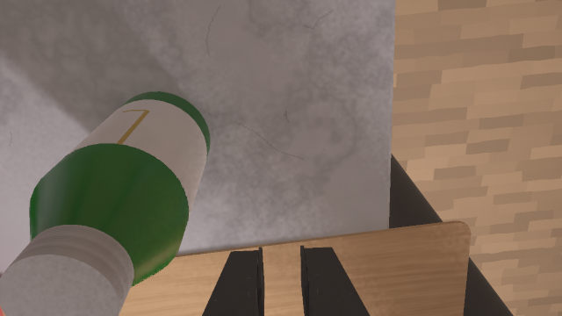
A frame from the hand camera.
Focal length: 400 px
The sideways and vertical offset from the gripper's axis to the bottle is 1.9 inches to the left and 0.5 inches up.
The along-axis distance from the fingertips to the bottle works out to 0.4 inches.
From the end effector fingertips to the spot at pixel (147, 53) it is 5.0 inches.
